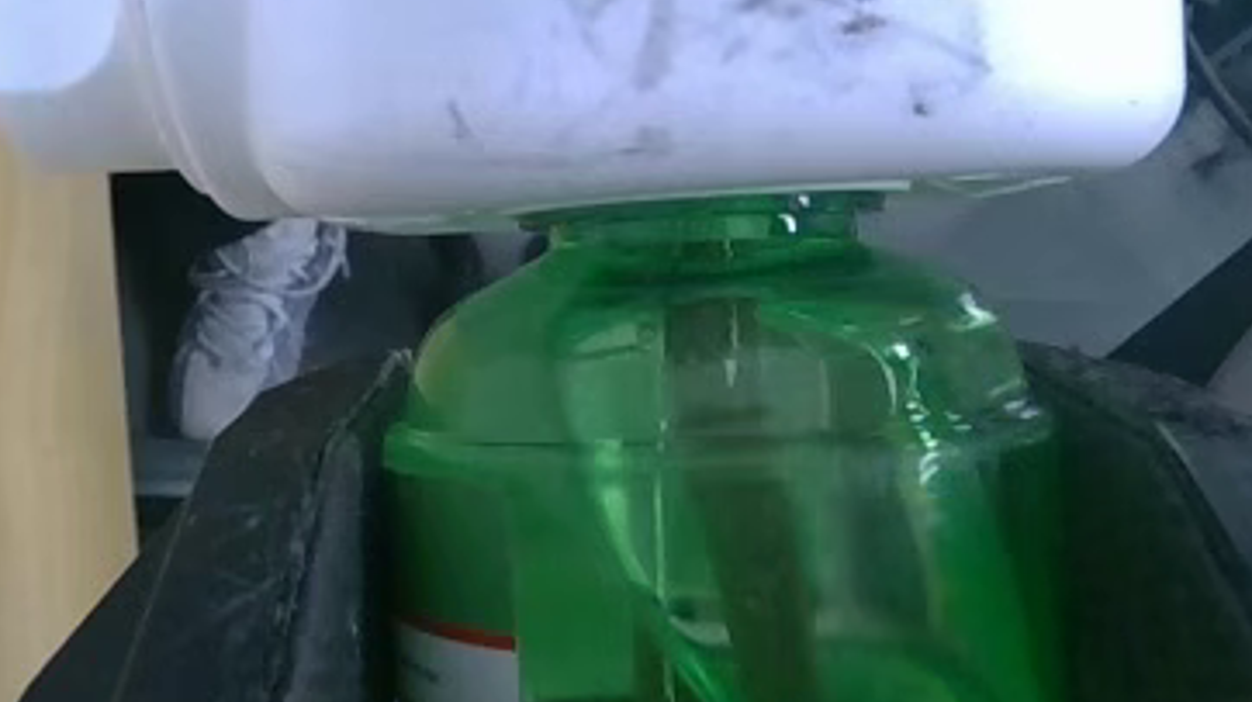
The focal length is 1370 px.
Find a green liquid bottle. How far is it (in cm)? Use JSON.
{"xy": [714, 558], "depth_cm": 7.4}
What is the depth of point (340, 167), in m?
0.077
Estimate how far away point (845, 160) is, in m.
0.070
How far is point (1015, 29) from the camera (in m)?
0.071
